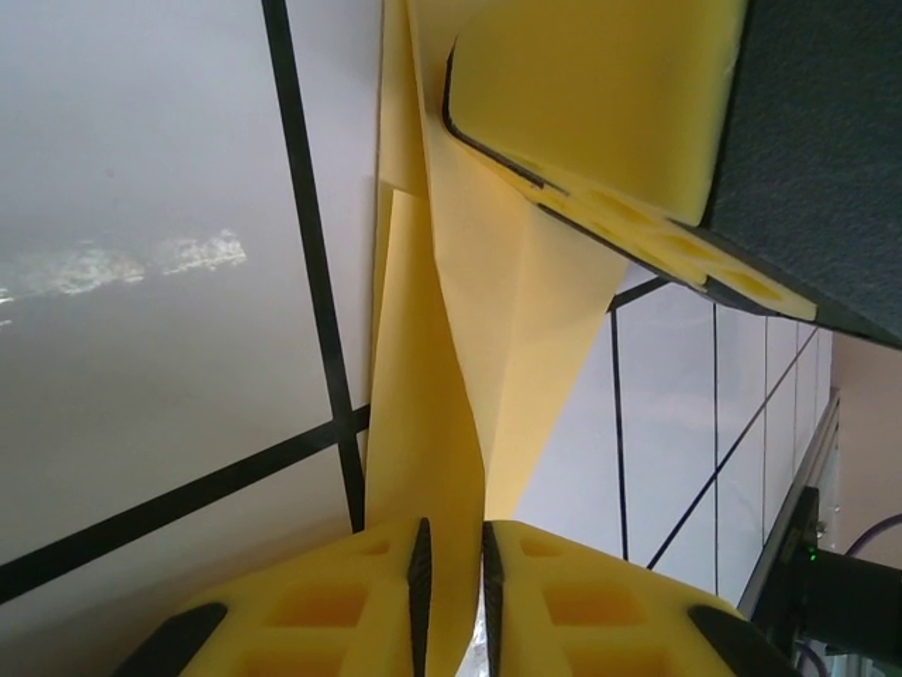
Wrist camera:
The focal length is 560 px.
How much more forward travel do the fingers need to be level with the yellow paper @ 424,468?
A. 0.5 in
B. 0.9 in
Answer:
A
